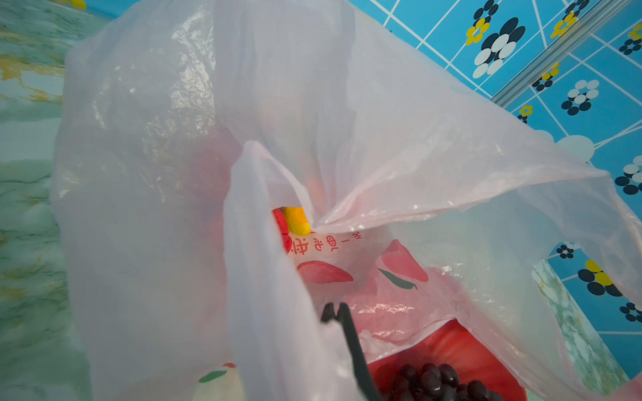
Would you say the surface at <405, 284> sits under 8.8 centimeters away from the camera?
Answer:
no
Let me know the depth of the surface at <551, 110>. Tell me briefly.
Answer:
Approximately 61.8 centimeters.
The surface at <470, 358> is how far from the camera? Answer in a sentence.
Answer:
It's about 26.5 centimeters away.
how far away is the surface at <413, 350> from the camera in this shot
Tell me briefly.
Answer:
Somewhere near 25.8 centimeters.
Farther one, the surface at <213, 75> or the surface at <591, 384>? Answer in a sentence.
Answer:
The surface at <591, 384> is more distant.
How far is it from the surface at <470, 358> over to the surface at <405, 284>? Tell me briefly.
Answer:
roughly 14.5 centimeters
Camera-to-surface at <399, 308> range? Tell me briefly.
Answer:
Close to 19.6 centimeters.
